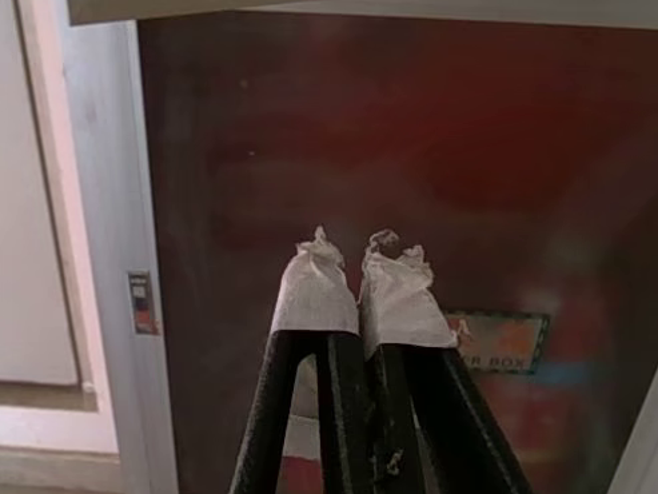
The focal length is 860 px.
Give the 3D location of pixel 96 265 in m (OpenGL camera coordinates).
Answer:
(-0.252, -0.020, -0.923)

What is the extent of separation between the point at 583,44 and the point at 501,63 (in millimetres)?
70

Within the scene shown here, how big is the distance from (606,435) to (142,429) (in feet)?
1.867

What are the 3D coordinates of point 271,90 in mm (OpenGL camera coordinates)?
(-53, 142, -799)

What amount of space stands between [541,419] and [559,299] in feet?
0.600

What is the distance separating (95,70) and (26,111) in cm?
32.0

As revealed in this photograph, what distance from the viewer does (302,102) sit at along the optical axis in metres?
0.805

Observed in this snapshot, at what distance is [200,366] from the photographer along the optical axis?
1.004 meters

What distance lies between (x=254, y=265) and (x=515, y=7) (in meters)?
0.363

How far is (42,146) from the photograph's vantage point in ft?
3.592

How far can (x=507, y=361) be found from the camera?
3.211 feet

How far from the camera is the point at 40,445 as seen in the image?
4.508 ft

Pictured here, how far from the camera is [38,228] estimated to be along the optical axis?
3.836 ft

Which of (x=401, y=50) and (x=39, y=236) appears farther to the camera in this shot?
(x=39, y=236)

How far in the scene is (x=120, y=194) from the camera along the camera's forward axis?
0.869 meters

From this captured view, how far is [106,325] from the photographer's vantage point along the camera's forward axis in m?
0.968

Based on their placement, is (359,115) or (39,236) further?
(39,236)

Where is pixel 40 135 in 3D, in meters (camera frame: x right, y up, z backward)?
(-0.366, 0.141, -1.088)

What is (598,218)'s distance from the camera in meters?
0.866

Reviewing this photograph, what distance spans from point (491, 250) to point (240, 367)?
12.75 inches
